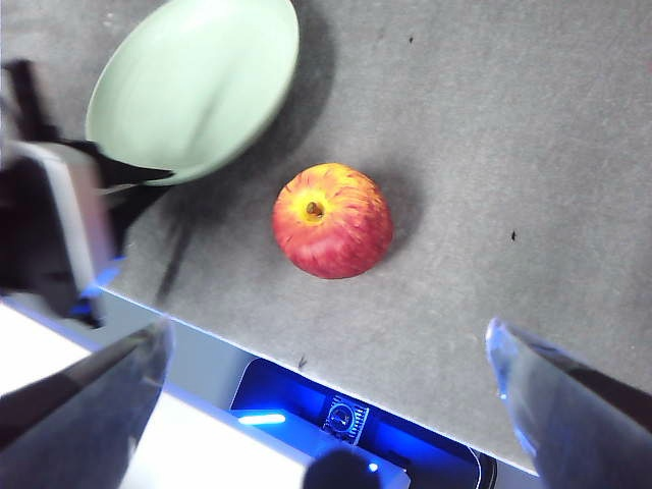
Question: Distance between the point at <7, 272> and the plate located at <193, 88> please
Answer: 0.226 m

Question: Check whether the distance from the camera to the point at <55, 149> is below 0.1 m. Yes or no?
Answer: No

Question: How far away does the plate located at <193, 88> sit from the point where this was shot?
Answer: Somewhere near 0.407 m.

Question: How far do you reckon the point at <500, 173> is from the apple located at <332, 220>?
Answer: Roughly 0.119 m.

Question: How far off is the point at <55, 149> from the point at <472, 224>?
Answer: Roughly 0.239 m in a straight line.

